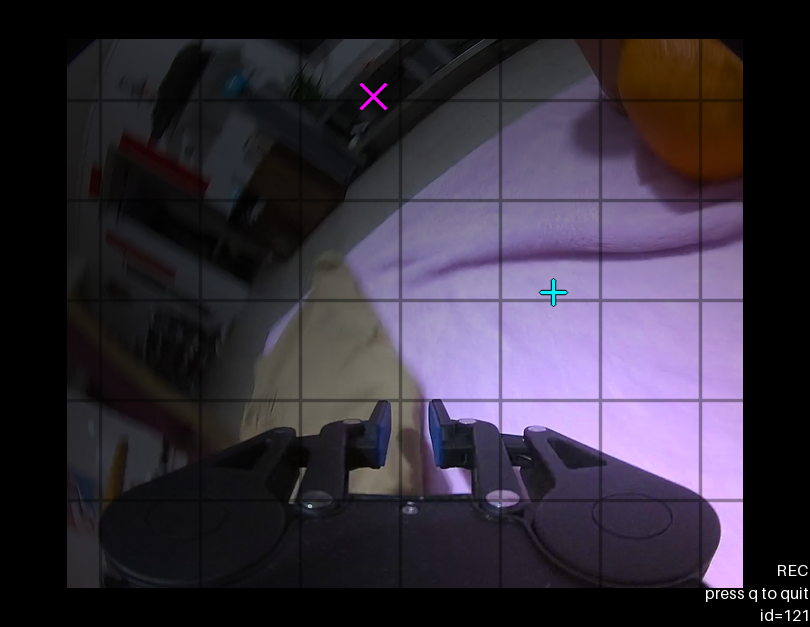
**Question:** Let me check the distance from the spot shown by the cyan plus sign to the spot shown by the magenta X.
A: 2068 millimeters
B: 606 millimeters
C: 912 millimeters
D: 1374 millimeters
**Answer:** A: 2068 millimeters

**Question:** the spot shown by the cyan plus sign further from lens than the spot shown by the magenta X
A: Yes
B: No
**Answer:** B: No

